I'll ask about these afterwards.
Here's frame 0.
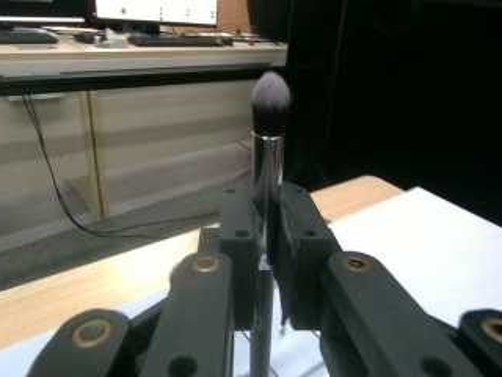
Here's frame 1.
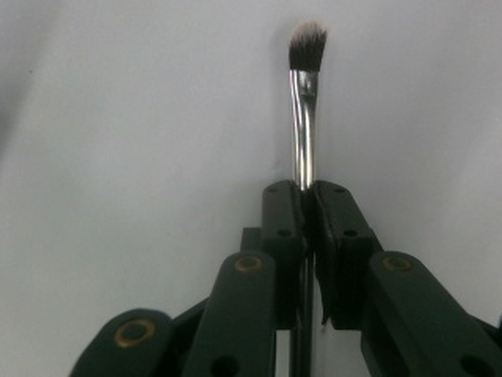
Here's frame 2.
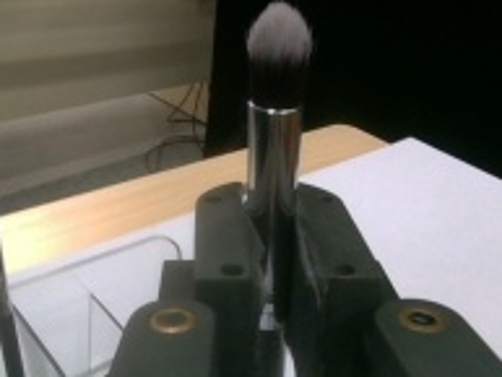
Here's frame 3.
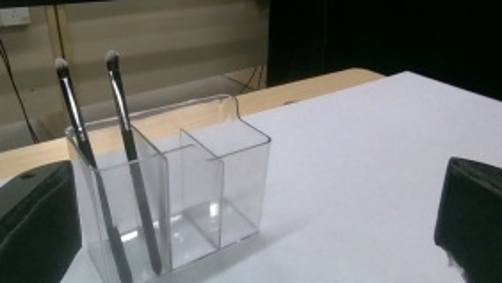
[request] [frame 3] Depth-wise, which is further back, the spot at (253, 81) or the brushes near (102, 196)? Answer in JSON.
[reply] {"value": "spot at (253, 81)"}
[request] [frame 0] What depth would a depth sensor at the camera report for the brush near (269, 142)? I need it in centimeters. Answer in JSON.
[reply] {"value_cm": 8.7}
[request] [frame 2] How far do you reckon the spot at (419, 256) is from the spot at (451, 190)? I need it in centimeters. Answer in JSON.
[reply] {"value_cm": 14.8}
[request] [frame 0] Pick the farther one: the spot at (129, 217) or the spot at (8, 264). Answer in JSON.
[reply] {"value": "spot at (129, 217)"}
